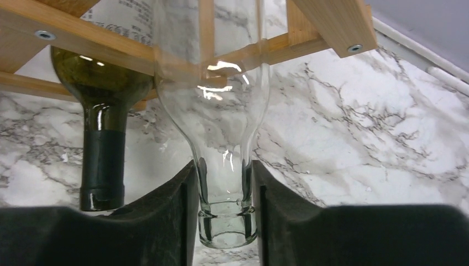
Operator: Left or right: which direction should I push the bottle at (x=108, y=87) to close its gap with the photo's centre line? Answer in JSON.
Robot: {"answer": "right"}
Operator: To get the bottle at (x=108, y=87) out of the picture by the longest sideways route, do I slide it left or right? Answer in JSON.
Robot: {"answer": "right"}
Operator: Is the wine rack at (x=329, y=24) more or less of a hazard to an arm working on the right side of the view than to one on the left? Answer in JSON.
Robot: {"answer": "more"}
